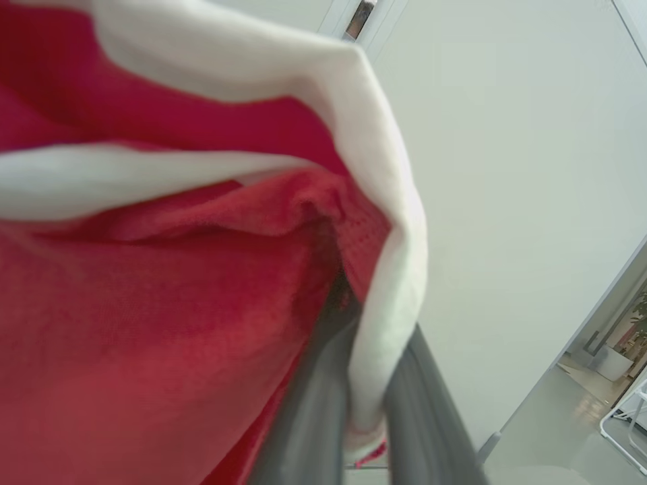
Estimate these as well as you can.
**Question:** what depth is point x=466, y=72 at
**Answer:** Along the camera's viewing axis, point x=466, y=72 is 51.7 centimetres out.

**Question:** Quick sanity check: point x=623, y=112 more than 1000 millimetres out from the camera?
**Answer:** no

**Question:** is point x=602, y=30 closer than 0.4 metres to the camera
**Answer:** no

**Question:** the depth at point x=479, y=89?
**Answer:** The depth of point x=479, y=89 is 53.6 centimetres.

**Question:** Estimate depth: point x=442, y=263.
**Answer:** Point x=442, y=263 has a depth from the camera of 68.0 centimetres.

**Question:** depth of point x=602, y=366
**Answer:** The distance between the lens and point x=602, y=366 is 294.8 centimetres.

